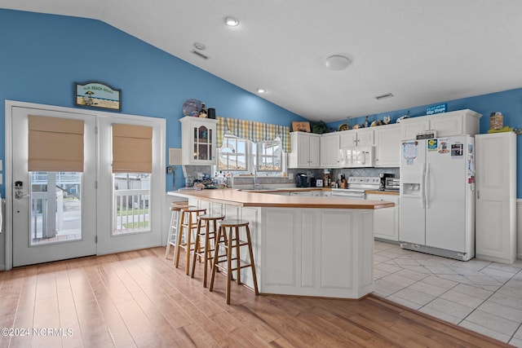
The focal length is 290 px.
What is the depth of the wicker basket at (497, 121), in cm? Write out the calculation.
Endpoints: (496, 111), (496, 130)
Physical size ≈ 26.1 cm
Apparent size = 130 − 111 = 19 px
Distance from the camera = focal length × physical size ÷ apparent size = 290 × 26.1 ÷ 19 = 398.4 cm
